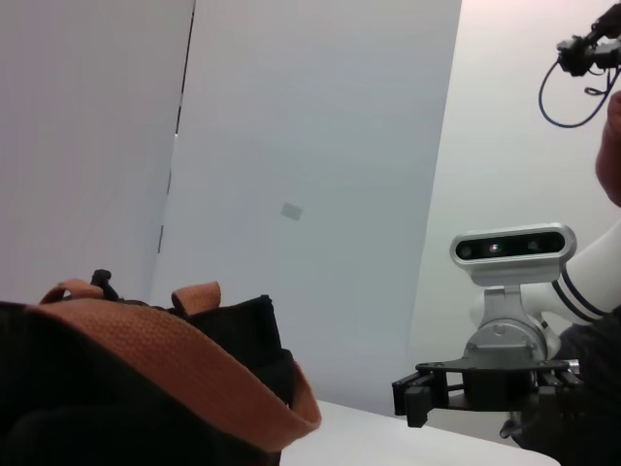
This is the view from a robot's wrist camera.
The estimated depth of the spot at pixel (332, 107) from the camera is 0.90 metres.
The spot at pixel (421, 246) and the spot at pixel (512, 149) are 1.41 metres apart.
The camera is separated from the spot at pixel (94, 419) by 0.20 metres.
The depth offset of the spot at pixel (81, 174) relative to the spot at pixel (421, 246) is -0.18 metres.
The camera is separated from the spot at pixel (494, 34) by 2.12 metres.
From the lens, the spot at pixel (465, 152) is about 2.17 metres away.
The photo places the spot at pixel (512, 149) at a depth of 2.14 metres.
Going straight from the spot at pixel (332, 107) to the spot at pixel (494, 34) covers 1.47 metres.
